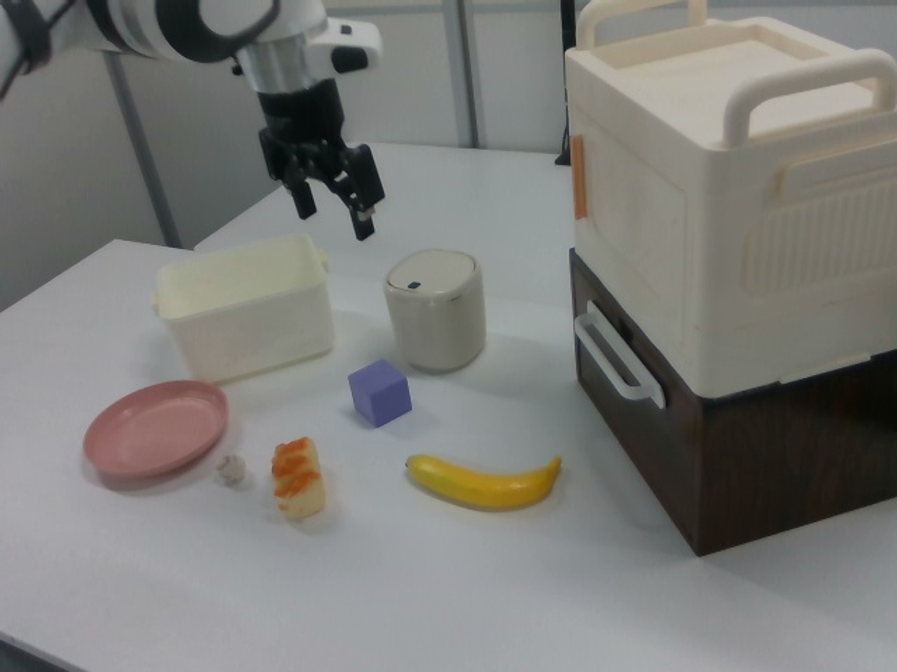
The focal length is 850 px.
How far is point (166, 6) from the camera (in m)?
0.643
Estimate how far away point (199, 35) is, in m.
0.660
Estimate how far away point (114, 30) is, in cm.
69.3
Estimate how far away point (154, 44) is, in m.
0.675
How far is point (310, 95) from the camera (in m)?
0.785
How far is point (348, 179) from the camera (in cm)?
84.6
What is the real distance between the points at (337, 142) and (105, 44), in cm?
21.8
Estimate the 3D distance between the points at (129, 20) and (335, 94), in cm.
20.1
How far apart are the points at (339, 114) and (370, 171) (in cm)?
6.2
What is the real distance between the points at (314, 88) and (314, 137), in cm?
4.5
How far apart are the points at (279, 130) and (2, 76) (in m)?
0.239
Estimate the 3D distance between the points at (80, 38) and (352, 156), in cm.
24.9
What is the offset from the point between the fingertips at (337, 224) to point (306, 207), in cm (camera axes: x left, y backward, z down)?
3.6, -1.7, -2.1
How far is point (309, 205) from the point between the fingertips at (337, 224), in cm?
4.5
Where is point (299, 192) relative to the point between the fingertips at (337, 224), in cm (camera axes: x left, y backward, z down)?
4.1, -0.3, -3.5
